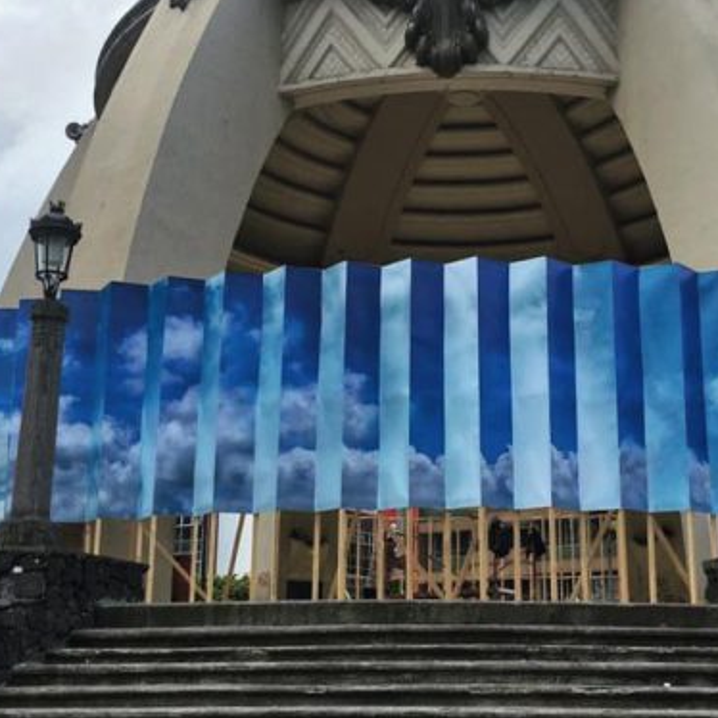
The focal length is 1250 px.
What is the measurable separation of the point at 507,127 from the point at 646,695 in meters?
15.0

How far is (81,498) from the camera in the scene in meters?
11.8

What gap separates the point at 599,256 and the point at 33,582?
15.6 metres

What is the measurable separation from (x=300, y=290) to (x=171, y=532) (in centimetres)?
307

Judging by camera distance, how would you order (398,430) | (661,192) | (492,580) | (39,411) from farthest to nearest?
(492,580) > (661,192) > (398,430) > (39,411)

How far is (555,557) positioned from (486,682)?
6.44 m

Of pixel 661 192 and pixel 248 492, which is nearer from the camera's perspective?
pixel 248 492

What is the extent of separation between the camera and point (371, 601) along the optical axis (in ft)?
28.7

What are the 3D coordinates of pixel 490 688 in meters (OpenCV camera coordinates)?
(0.75, 1.89, 7.23)

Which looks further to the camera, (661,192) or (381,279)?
(661,192)

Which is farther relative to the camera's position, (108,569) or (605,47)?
(605,47)

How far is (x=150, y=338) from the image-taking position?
475 inches

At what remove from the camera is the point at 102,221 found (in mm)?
14140

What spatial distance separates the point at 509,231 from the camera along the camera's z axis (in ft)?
76.1

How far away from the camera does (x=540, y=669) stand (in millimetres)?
7585

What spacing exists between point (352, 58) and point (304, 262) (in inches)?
292

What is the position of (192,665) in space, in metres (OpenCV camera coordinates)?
(-1.05, 1.93, 7.82)

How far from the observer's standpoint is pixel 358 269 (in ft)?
38.4

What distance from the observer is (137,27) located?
691 inches

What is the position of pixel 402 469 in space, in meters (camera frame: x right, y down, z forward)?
(0.39, 0.99, 11.25)

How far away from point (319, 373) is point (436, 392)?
1100 millimetres

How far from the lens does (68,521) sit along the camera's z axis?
11741mm

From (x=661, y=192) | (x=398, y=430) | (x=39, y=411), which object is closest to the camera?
(x=39, y=411)
